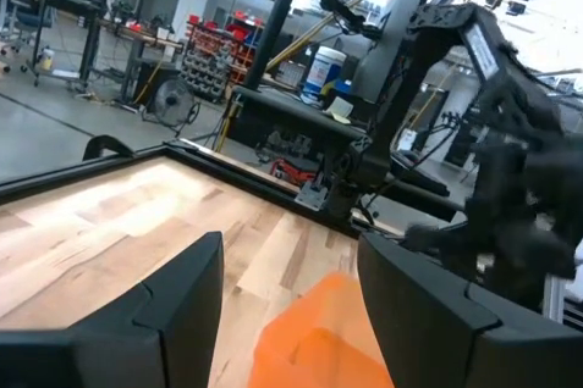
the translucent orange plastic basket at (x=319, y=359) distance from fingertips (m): 0.331
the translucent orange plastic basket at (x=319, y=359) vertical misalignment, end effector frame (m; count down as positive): 0.247
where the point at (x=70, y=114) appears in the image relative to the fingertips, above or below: above
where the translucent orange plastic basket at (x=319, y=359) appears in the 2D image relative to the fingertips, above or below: below
